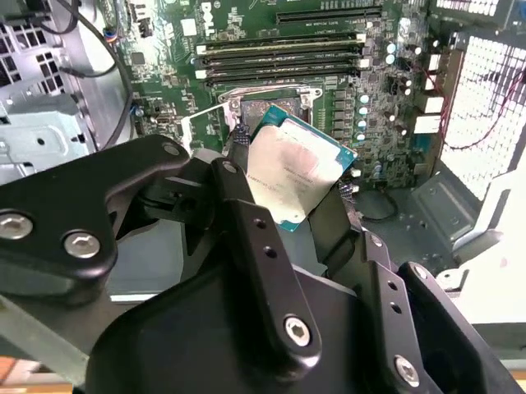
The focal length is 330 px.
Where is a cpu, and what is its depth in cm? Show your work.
Position in the image: (295, 169)
Edges: (249, 146), (325, 194)
Apparent size = sqrt((325 - 249)^2 + (194 - 146)^2) = 90 px
Real size ≈ 4.0 cm
Depth = focal length * real size / apparent size = 330 * 4.0 / 90 = 14.7 cm
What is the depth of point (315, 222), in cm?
15.2
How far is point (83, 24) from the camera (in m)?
0.277
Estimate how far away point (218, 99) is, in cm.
32.6
